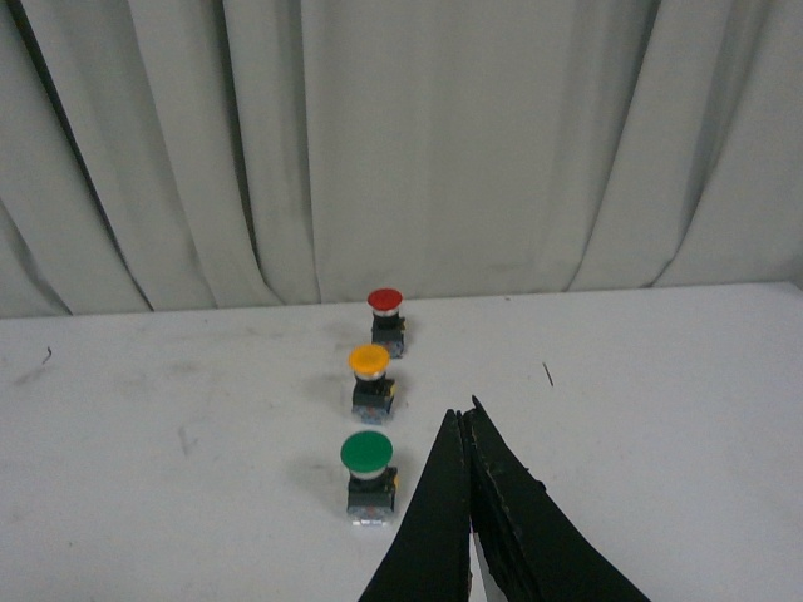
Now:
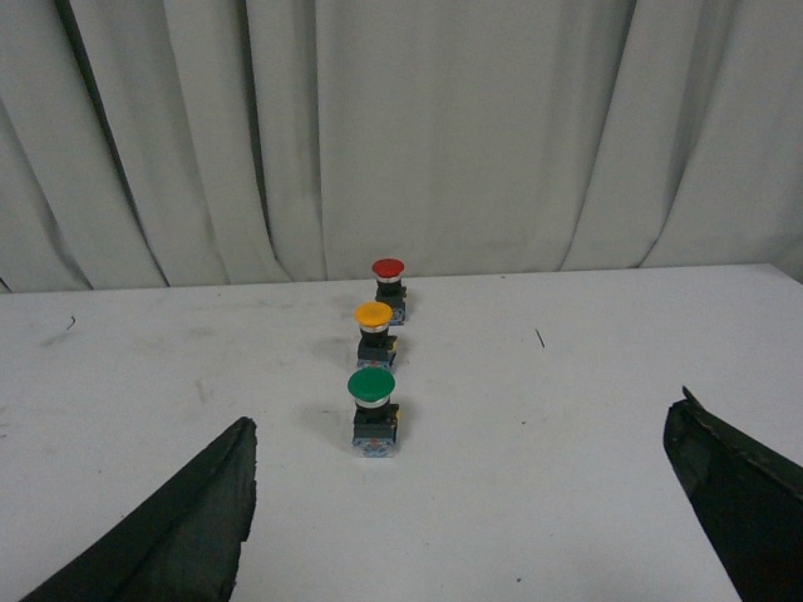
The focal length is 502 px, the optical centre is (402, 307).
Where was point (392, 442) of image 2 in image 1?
[389, 510]
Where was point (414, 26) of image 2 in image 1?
[412, 37]
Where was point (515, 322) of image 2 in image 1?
[521, 355]
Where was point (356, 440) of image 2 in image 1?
[351, 509]
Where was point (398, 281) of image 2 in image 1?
[395, 314]
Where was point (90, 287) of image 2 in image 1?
[69, 313]
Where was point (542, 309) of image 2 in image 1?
[550, 338]
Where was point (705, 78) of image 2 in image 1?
[732, 90]
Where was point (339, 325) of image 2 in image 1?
[333, 358]
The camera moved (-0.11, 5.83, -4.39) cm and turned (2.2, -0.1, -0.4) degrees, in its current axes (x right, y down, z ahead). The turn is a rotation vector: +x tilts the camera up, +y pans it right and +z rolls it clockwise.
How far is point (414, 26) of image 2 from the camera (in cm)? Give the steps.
Match in image 1: (412, 37)
Lens distortion: small
Without the rotation = (412, 37) rotated by (-2.2, 0.1, 0.4) degrees = (414, 61)
Parallax in y = 61 - 26 = 35 px
Pixels from centre = 61 - 307 = -246 px
Depth = (focal length * move down - pixels from centre * move ahead) / parallax = (502 * 5.83 - (-246) * (-4.39)) / 35 = (2926.66 - 1079.94) / 35 = 1846.72 / 35 = 52.8 cm
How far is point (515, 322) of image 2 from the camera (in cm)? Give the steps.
Match in image 1: (521, 355)
Lens distortion: small
Without the rotation = (521, 355) rotated by (-2.2, 0.1, 0.4) degrees = (522, 375)
Parallax in y = 375 - 322 = 53 px
Pixels from centre = 375 - 307 = 68 px
Depth = (focal length * move down - pixels from centre * move ahead) / parallax = (502 * 5.83 - 68 * (-4.39)) / 53 = (2926.66 - (-298.52)) / 53 = 3225.18 / 53 = 60.9 cm
